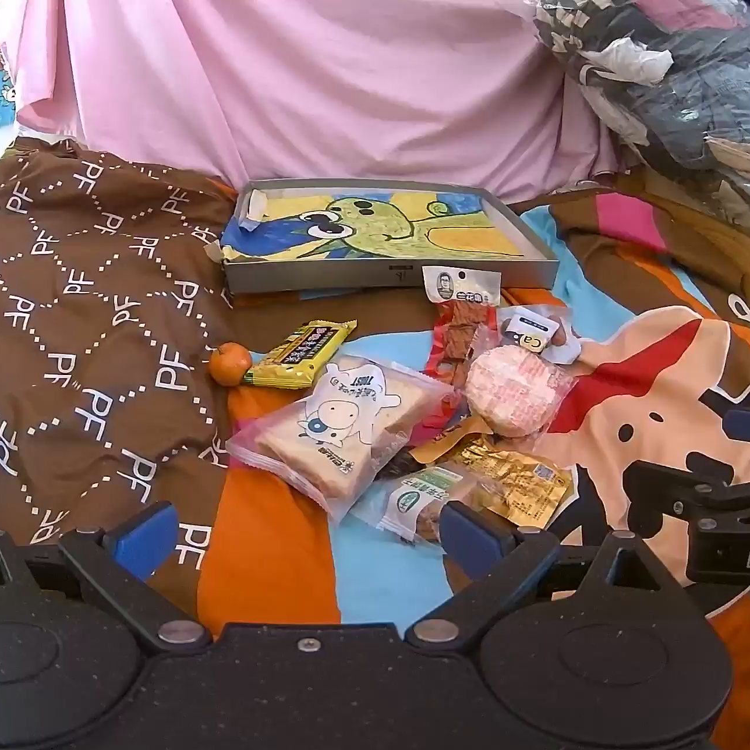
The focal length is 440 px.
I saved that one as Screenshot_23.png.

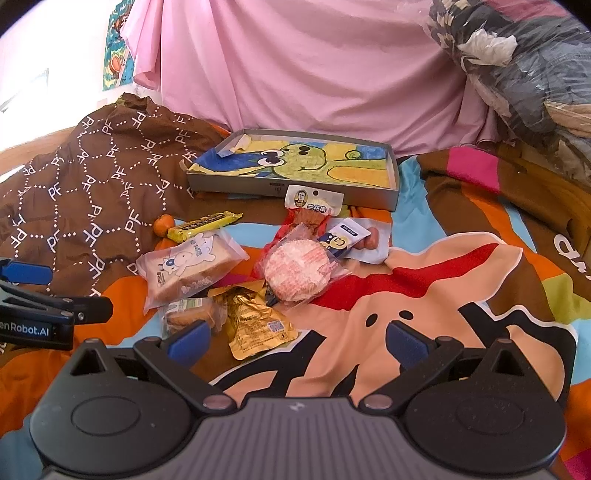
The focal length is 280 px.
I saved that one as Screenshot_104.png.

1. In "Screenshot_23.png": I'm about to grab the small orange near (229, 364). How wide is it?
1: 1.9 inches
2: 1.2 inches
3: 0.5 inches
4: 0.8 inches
2
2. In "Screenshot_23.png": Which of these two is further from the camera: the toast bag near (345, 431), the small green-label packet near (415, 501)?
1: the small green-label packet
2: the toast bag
2
